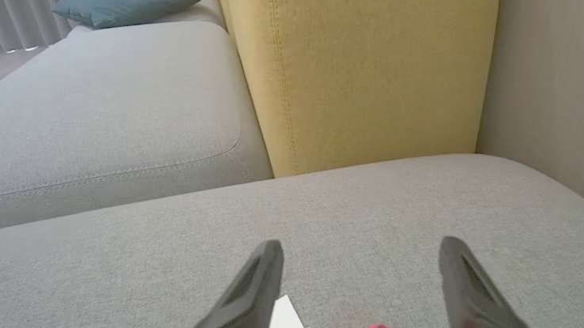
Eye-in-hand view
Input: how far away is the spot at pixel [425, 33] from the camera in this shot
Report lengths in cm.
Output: 47 cm
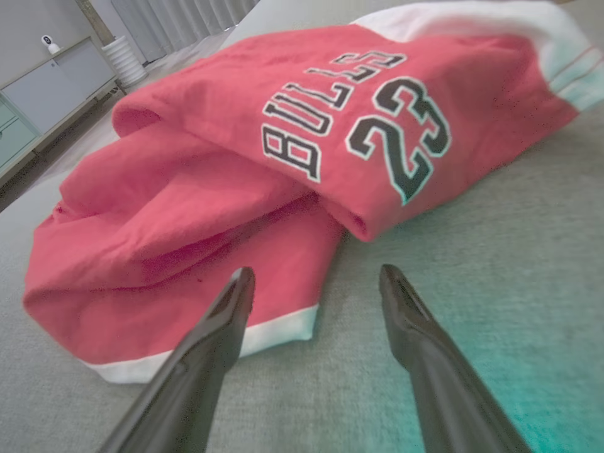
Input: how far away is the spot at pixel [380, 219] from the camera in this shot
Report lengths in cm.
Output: 9 cm
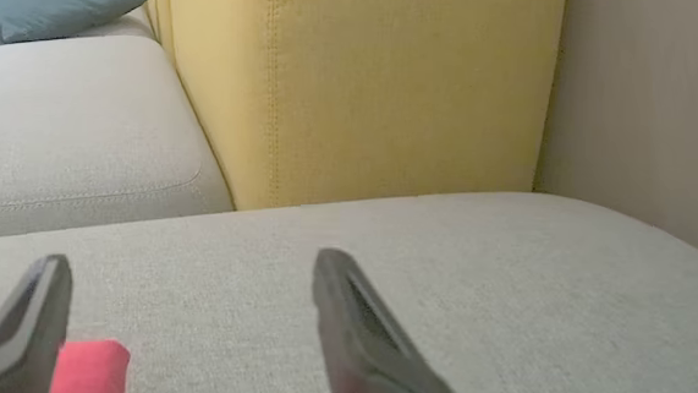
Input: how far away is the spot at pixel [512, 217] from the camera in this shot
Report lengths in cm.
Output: 50 cm
